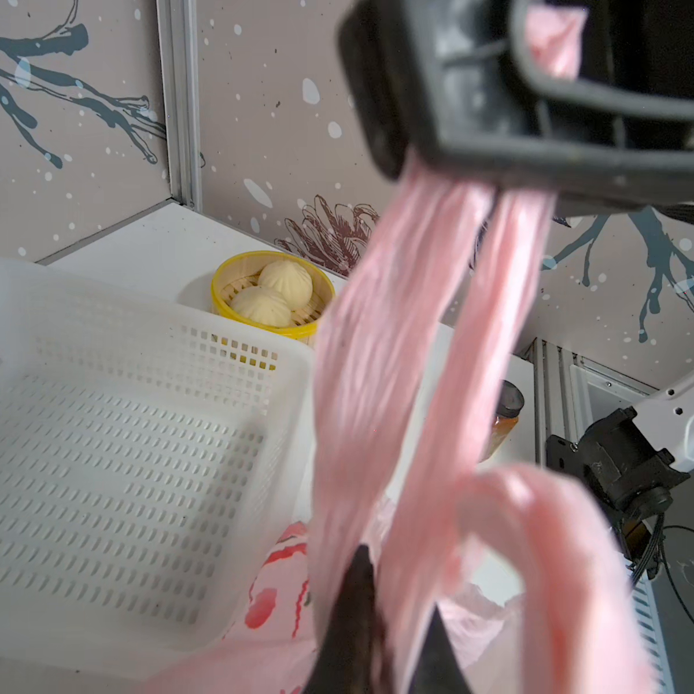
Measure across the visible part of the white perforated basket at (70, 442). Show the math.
Actual size: about 28.8 cm
Edge pixels: (20, 657), (90, 281)
Apparent size = sqrt((90 - 20)^2 + (657 - 281)^2) = 382 px
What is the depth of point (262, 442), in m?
0.421
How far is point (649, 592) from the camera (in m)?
0.429
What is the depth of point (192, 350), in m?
0.391
